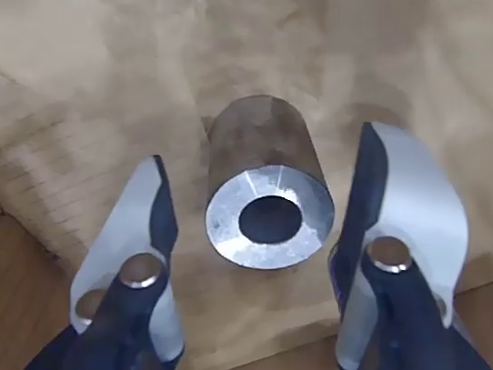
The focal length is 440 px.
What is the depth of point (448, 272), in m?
0.088
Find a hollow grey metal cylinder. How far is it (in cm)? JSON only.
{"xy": [272, 207], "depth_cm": 13.2}
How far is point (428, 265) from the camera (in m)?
0.088
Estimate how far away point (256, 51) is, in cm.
15.7
